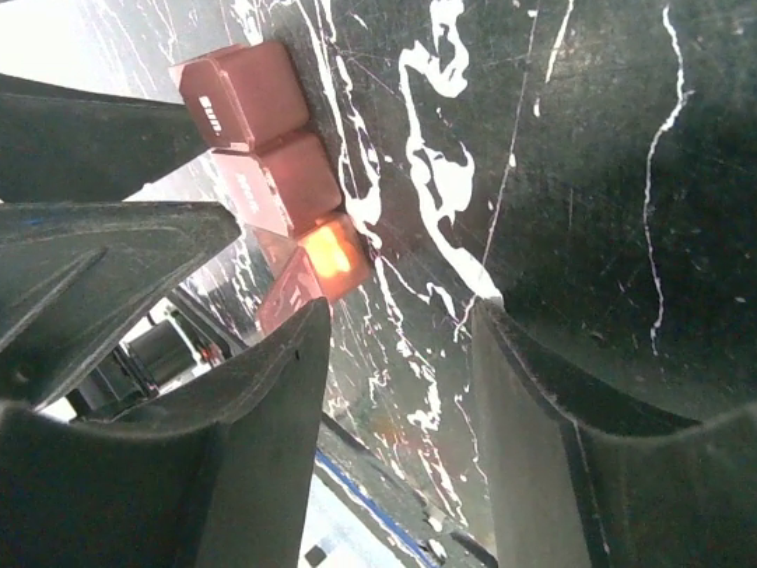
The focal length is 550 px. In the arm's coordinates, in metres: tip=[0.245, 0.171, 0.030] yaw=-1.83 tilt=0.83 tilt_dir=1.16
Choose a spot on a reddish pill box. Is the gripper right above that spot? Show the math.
Reddish pill box: pixel (241, 91)
Where the gripper would land: (445, 277)
Gap right in the picture ≈ -0.059 m
Gap up in the picture ≈ 0.043 m
Picture right, in the arm's axes = (cos(yaw), sin(yaw)) = (cos(-1.83), sin(-1.83)) = (-0.256, -0.967)
Picture up, in the arm's axes = (-sin(yaw), cos(yaw)) = (0.967, -0.256)
Move = gap right × picture right + gap up × picture up = -0.059 × (-0.256, -0.967) + 0.043 × (0.967, -0.256) = (0.057, 0.046) m
Target = tip + move = (0.245, 0.171) + (0.057, 0.046) = (0.302, 0.217) m
Length of the move = √(0.057² + 0.046²) = 0.073 m
Lined up (within 0.02 m)? 0.073 ≥ 0.02, so no
